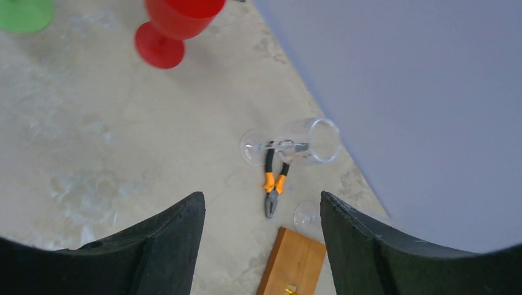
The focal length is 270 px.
To get rid of the red goblet near [181, 18] with a single half-width crop, which side should I cut away, right or left?
A. left
B. right
Answer: A
If the gripper needs to reach the red goblet near [181, 18], does it go left or right from the camera's viewpoint?
A. right
B. left
Answer: B
Using a camera frame where z increases straight out from the lens, is the z value of the red goblet near [181, 18] larger than that of the pliers near [273, 187]?
A. yes
B. no
Answer: B
If the arm drove the camera straight at either of the red goblet near [181, 18] or the pliers near [273, 187] at the same speed, which would leave more time to stop before impact?
A. the red goblet
B. the pliers
Answer: B
